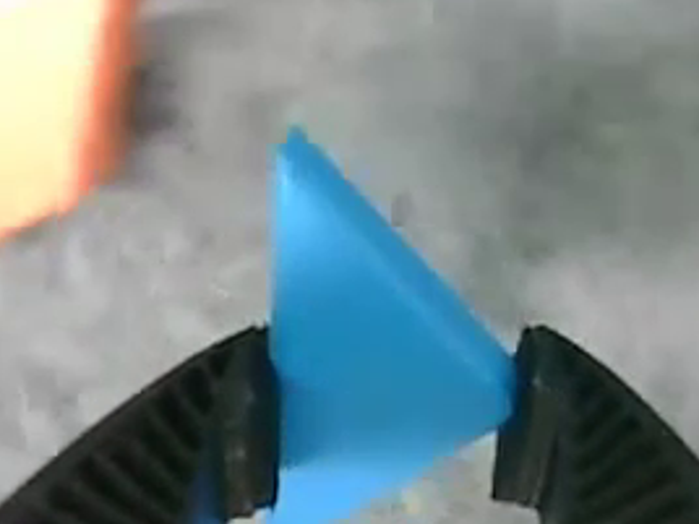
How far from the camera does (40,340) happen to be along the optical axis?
16.3cm

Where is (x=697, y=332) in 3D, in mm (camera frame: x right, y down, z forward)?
(45, 9, 149)

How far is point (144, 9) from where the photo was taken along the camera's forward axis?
5.18 inches

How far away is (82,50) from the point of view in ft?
0.413

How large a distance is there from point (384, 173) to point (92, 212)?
3.8 centimetres

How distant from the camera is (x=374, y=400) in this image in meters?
0.120

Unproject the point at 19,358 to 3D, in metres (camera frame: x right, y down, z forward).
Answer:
(-0.045, 0.013, 0.165)

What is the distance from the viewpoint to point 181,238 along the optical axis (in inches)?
5.92

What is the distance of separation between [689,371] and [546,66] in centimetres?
4.9

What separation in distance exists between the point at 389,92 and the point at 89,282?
4.9 cm

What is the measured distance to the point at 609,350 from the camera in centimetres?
15.3

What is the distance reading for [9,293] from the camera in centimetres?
15.9

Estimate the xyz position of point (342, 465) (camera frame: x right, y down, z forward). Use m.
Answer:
(-0.001, 0.021, 0.124)

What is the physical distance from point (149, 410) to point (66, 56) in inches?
1.61

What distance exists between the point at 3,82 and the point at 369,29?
0.040m

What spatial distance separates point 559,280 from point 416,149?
0.026m

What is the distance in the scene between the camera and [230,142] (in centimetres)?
14.1

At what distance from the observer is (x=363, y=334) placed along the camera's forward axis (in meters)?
0.117
